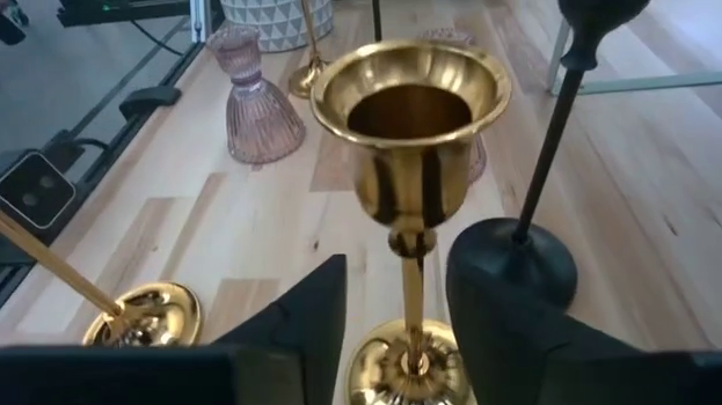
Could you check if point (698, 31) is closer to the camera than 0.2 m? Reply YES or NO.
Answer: NO.
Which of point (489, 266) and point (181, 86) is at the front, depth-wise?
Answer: Point (489, 266).
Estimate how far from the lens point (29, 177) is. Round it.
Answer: 0.26 m.
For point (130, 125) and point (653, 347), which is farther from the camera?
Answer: Point (130, 125).
